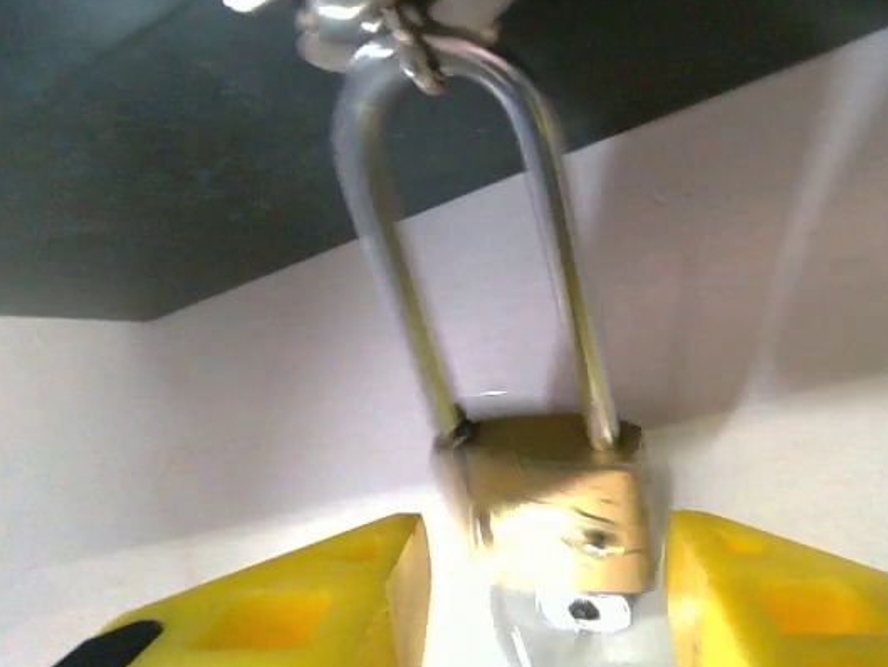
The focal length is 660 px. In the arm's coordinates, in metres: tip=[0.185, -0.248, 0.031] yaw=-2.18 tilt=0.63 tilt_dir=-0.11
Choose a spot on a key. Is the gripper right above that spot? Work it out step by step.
Key: at (579, 617)
Going straight down, the gripper lands at: (545, 547)
Gap right in the image ≈ 0.001 m
Gap up in the image ≈ -0.014 m
Image right, in the arm's axes = (cos(yaw), sin(yaw)) = (cos(-2.18), sin(-2.18)) = (-0.572, -0.820)
Image up, in the arm's axes = (-sin(yaw), cos(yaw)) = (0.820, -0.572)
Move = gap right * image right + gap up * image up = 0.001 * (-0.572, -0.820) + (-0.014) * (0.820, -0.572) = (-0.012, 0.007) m
Goal = tip + move = (0.185, -0.248) + (-0.012, 0.007) = (0.173, -0.241) m
Distance to move = sqrt((-0.012)^2 + 0.007^2) = 0.014 m
Lined up (within 0.02 m)? 0.014 < 0.02, so yes
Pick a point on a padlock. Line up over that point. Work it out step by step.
Padlock: at (549, 493)
Going straight down, the gripper lands at: (545, 547)
Gap right in the image ≈ 0.003 m
Gap up in the image ≈ 0.009 m
Image right, in the arm's axes = (cos(yaw), sin(yaw)) = (cos(-2.18), sin(-2.18)) = (-0.572, -0.820)
Image up, in the arm's axes = (-sin(yaw), cos(yaw)) = (0.820, -0.572)
Move = gap right * image right + gap up * image up = 0.003 * (-0.572, -0.820) + 0.009 * (0.820, -0.572) = (0.006, -0.008) m
Goal = tip + move = (0.185, -0.248) + (0.006, -0.008) = (0.191, -0.256) m
Distance to move = sqrt(0.006^2 + (-0.008)^2) = 0.010 m
Lined up already (within 0.02 m)? 0.010 < 0.02, so yes
